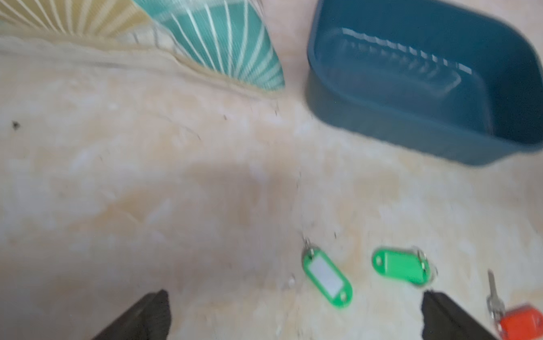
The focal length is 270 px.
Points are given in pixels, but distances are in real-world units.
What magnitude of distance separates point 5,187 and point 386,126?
323mm

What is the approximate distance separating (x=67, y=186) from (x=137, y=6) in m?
0.151

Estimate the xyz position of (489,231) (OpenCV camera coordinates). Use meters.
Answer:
(0.219, 0.057, 0.260)

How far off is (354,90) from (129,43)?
0.224 meters

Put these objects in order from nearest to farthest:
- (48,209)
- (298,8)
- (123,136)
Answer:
(48,209) → (123,136) → (298,8)

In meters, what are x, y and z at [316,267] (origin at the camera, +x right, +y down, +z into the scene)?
(0.039, 0.076, 0.231)

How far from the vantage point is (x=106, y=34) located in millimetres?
190

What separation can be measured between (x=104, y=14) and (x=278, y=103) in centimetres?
16.2

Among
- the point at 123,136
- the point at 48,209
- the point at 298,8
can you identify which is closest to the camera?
the point at 48,209

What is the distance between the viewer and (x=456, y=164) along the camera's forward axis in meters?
0.285

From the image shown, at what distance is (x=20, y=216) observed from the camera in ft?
0.752

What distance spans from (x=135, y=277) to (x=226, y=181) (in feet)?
0.315

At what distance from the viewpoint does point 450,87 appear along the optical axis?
1.051 feet

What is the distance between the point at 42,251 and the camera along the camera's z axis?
0.222 metres

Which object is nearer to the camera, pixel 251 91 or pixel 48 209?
pixel 251 91

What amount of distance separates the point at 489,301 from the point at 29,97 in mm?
453

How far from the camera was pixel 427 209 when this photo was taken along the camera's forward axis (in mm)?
263

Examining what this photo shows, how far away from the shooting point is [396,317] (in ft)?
0.739

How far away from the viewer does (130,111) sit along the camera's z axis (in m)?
0.270

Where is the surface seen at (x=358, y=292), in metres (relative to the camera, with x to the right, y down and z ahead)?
(0.074, 0.096, 0.230)

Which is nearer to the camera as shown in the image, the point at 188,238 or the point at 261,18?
the point at 261,18

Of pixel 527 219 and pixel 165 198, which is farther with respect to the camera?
pixel 527 219

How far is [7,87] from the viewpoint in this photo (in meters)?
0.267
